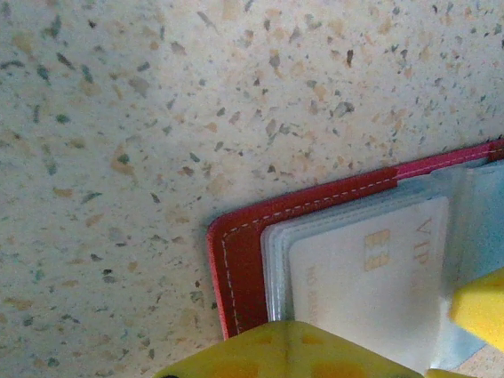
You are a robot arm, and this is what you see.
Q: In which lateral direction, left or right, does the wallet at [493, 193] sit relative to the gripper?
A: Right
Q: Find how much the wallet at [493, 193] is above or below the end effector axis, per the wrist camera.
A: Up 0.9 in
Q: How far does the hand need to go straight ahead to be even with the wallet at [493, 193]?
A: Roughly 1.8 in
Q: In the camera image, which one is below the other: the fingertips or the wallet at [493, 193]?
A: The fingertips
